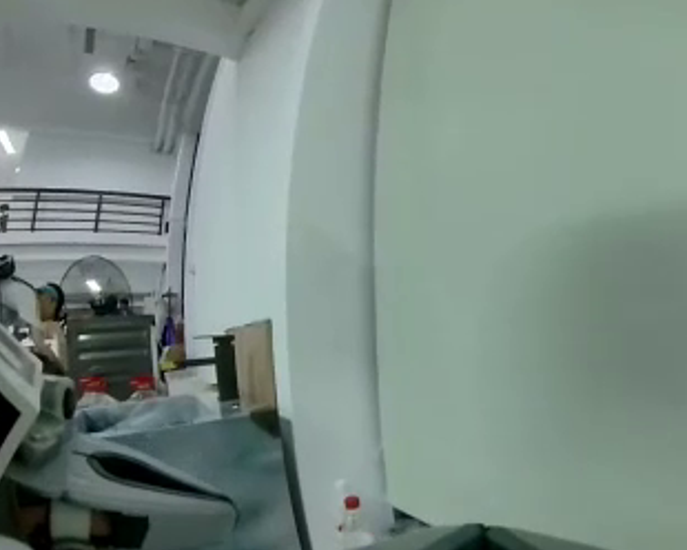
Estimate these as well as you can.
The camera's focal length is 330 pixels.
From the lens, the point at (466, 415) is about 55.4 cm away.
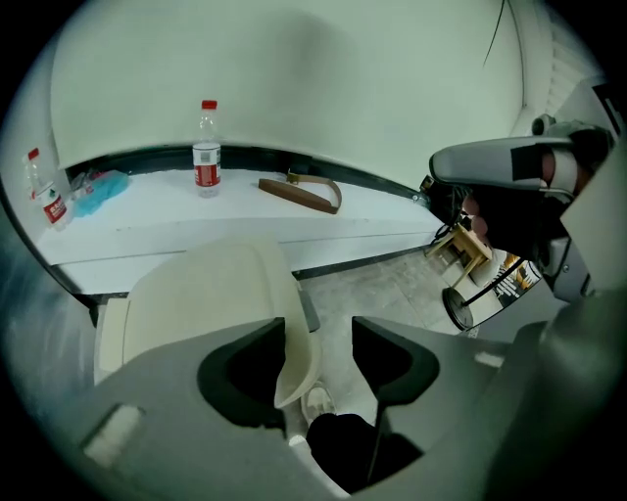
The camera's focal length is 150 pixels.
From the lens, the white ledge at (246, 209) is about 33.9 cm away.
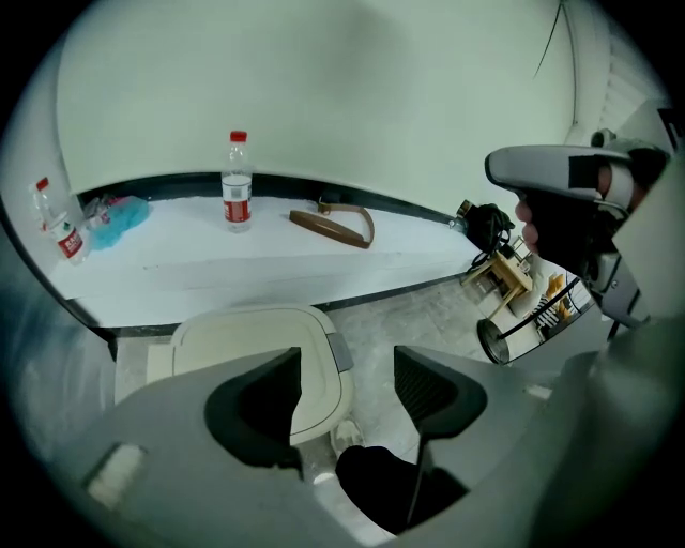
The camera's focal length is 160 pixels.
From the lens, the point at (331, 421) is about 17.9 cm away.
